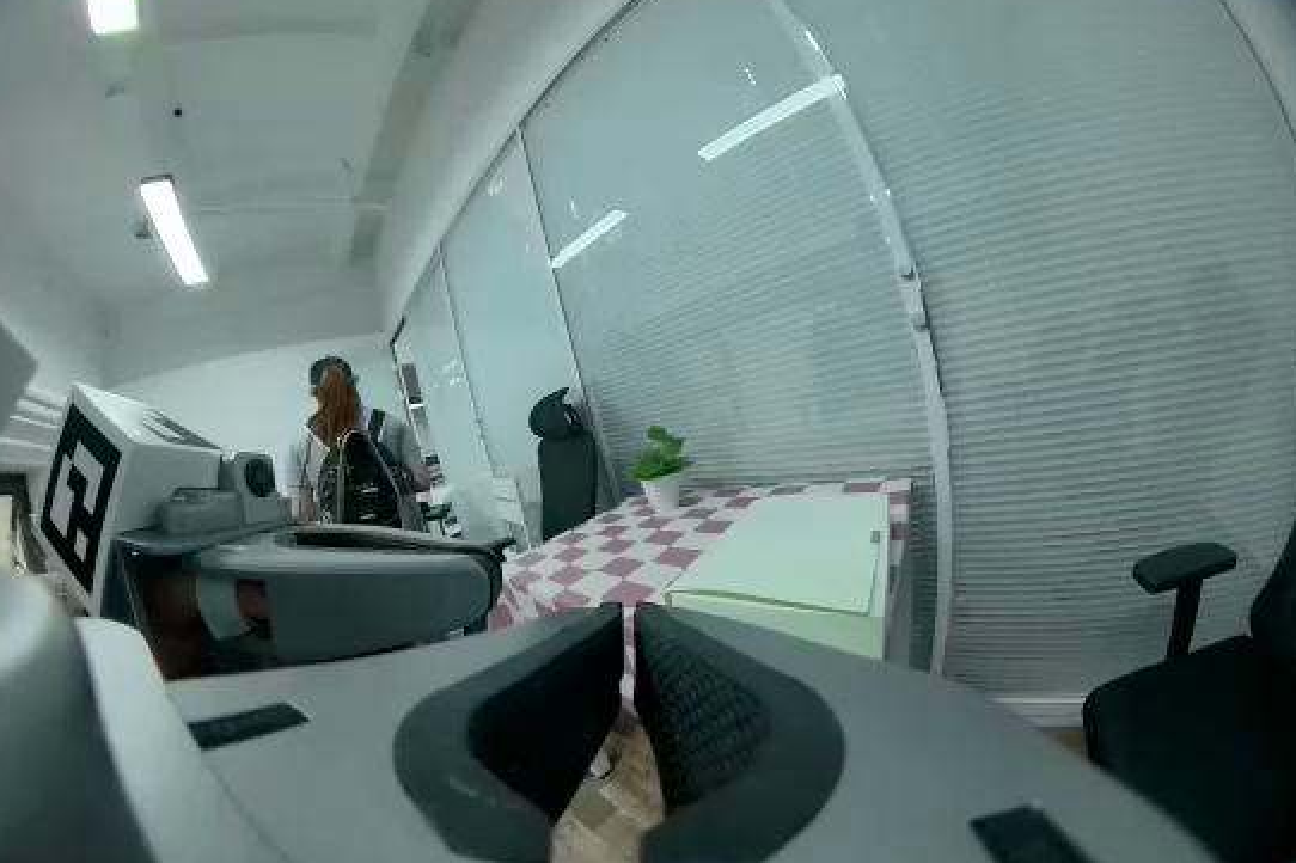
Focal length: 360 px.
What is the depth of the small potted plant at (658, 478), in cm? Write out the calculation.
Actual size ≈ 18.5 cm
Edges: (648, 502), (675, 438)
Apparent size = sqrt((675 - 648)^2 + (502 - 438)^2) = 69 px
Distance from the camera = focal length * actual size / apparent size = 360 * 18.5 / 69 = 96.5 cm
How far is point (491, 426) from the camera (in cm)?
200.2
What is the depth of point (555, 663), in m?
0.079
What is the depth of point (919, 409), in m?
0.655
